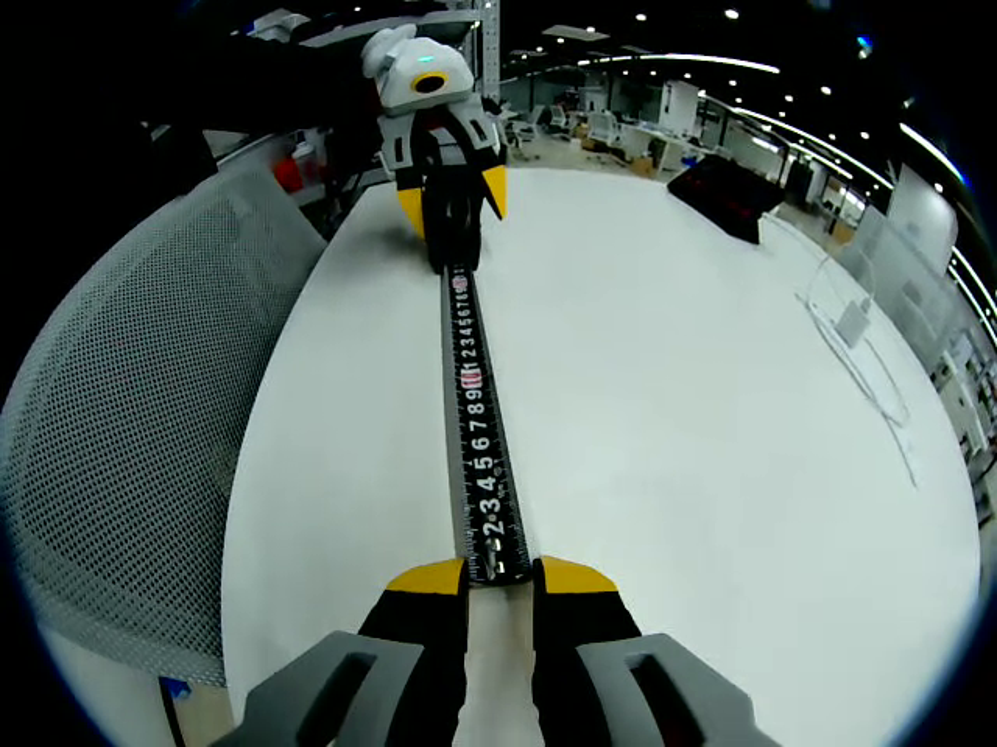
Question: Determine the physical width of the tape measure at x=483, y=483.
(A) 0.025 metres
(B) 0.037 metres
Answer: A

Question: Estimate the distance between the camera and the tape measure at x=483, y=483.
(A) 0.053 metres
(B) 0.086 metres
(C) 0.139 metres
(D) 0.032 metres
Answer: C

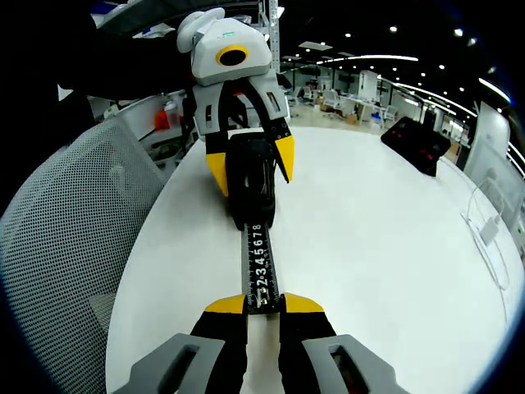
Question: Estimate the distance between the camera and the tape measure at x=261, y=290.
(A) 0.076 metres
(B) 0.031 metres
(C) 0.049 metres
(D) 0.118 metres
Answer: D

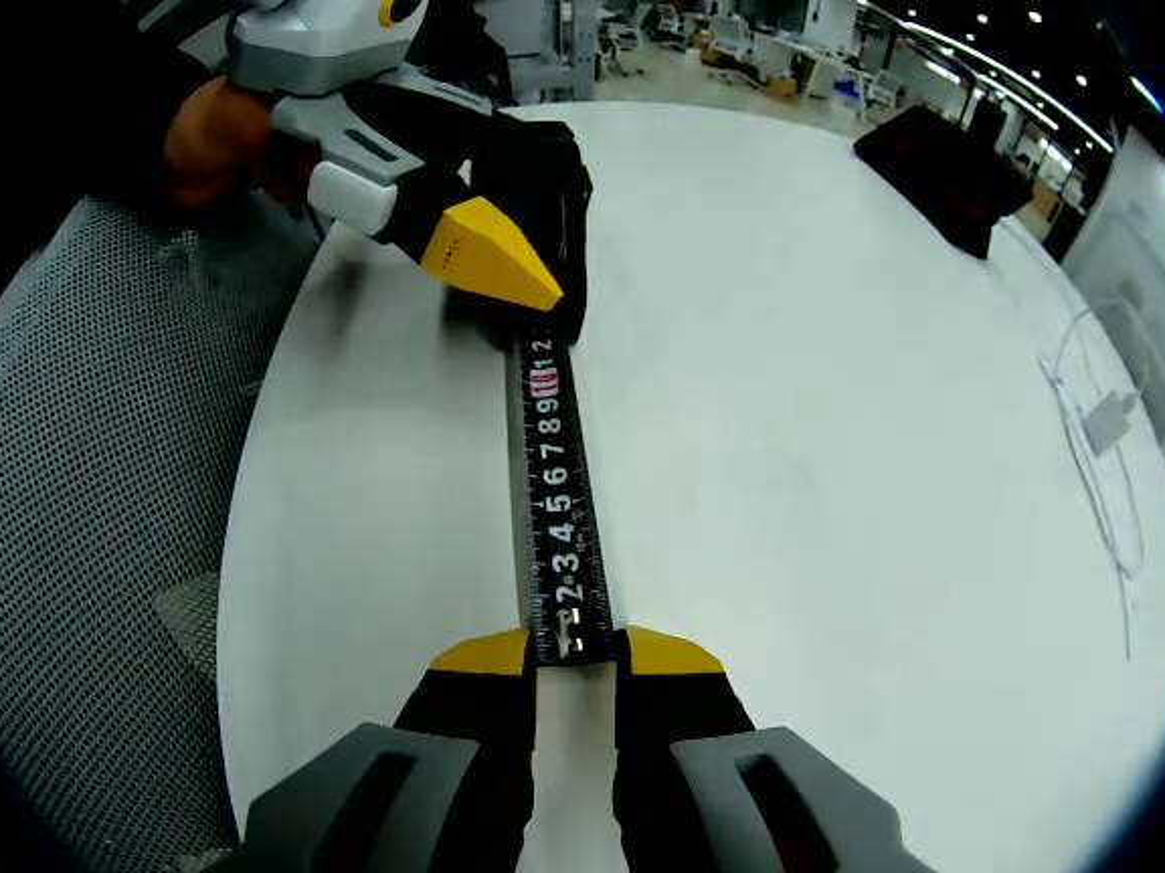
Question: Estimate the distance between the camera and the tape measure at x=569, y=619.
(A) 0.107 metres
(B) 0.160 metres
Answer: A

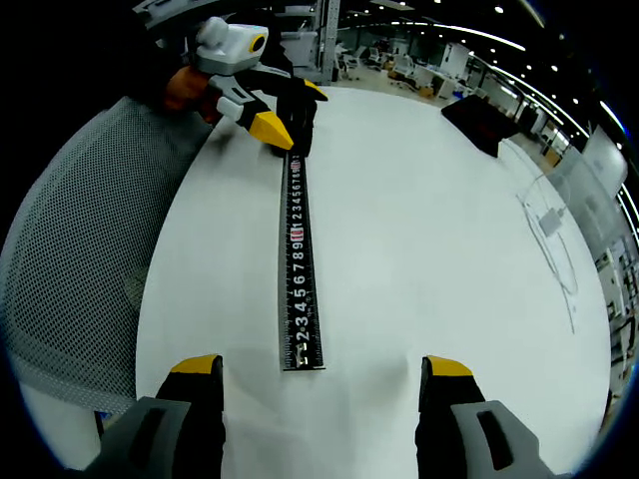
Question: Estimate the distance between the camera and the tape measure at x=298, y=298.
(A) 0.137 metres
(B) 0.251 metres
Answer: A

